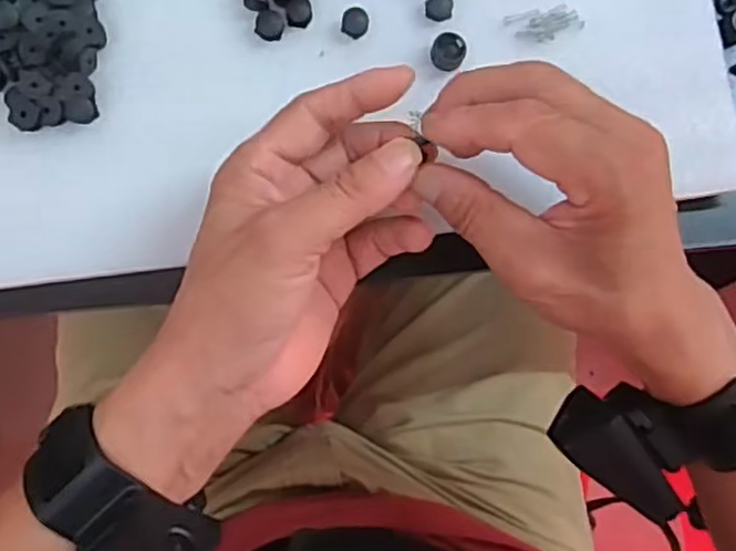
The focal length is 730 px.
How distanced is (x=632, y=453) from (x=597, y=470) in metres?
0.018

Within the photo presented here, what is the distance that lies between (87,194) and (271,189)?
0.354 ft

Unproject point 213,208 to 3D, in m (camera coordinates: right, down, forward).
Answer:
(-0.061, -0.027, 0.289)

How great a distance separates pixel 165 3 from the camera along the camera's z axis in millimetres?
351

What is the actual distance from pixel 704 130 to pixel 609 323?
0.145 meters

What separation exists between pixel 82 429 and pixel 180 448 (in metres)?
0.037

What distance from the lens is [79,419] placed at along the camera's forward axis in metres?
0.287

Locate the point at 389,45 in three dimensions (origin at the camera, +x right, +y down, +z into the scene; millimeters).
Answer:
(11, -116, 360)

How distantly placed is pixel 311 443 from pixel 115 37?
26.7 centimetres

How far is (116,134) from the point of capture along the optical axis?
346mm

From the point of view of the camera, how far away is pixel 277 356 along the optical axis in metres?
0.286

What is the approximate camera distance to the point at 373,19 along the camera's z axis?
1.181 ft

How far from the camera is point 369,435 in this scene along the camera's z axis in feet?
1.760

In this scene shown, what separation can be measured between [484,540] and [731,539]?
0.504 feet

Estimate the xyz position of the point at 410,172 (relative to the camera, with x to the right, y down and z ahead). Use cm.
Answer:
(1.6, -4.0, 27.7)

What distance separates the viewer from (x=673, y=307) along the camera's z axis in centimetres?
28.2

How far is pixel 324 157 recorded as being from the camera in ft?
1.031

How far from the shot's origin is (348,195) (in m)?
0.268
